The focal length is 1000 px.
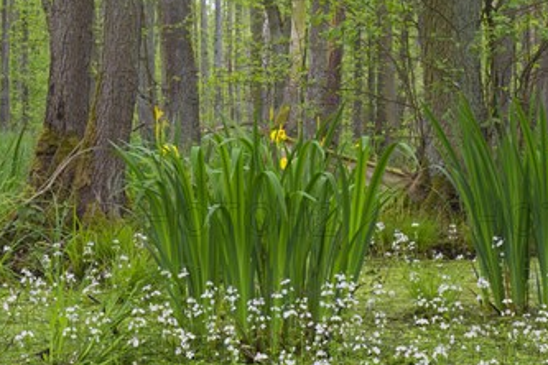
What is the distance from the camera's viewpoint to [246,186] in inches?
129

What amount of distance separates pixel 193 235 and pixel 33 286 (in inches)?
64.8

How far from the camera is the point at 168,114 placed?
11973mm

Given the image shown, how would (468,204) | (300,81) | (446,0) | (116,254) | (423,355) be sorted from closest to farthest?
(423,355), (468,204), (116,254), (446,0), (300,81)

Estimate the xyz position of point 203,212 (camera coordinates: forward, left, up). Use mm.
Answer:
(3363, 238, -102)

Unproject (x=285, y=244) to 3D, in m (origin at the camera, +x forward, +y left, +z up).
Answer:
(3.29, -0.04, -0.20)

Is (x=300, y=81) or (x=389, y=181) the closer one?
(x=389, y=181)

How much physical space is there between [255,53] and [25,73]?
16.2 m

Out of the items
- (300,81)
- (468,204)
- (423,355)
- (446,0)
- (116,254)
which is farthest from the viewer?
(300,81)

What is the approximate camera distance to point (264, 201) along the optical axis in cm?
331

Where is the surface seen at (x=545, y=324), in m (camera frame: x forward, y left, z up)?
(3.79, -1.02, -0.54)

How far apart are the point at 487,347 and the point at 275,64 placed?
880 cm

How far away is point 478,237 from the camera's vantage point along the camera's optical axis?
13.0 ft

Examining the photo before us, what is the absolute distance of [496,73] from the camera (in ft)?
20.0

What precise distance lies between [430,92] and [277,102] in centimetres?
1340

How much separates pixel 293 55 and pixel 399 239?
6.07 m

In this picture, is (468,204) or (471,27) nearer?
(468,204)

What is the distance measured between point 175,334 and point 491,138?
343 cm

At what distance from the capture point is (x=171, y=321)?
3359mm

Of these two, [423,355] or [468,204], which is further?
[468,204]

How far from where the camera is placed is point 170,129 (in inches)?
392

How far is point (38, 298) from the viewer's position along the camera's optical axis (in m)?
4.44

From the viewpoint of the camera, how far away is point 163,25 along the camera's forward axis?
10.7 meters
